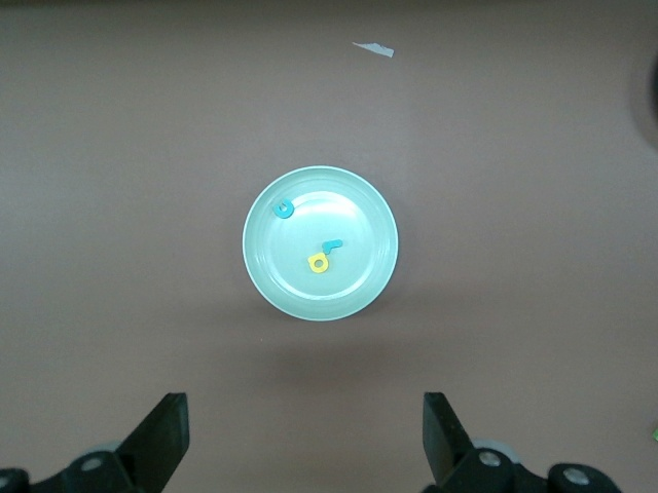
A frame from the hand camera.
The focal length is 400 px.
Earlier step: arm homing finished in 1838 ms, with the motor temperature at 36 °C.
distance camera the surface at (88, 231)
(Unit: meters)
=> 0.534m
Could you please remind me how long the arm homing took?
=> The arm homing took 1838 ms.
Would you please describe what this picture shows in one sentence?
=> A light green plate with a few small blue and yellow pieces on it sits on a plain grey-brown surface, with two black gripper fingers reaching in from the bottom of the view.
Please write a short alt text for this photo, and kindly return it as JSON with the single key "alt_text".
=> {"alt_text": "A pale green plate holding a few small blue and yellow pieces, seen from above between two dark gripper fingers"}
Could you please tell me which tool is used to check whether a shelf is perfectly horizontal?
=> A spirit level
The green plate near (359, 205) is how far from the camera? (Unit: meters)
=> 0.519m
Estimate the distance from the camera to the surface at (602, 249). (Unit: meters)
=> 0.528m
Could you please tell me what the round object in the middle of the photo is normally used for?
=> Serving or holding food
Tell me the distance from the viewpoint to the surface at (551, 40). (Unit: meters)
=> 0.511m
